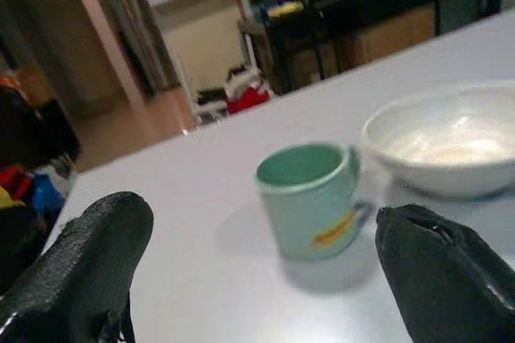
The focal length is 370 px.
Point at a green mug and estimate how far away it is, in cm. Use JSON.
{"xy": [313, 197], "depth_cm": 29.4}
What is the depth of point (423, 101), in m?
0.392
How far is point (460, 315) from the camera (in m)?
0.068
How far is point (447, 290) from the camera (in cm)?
7.1
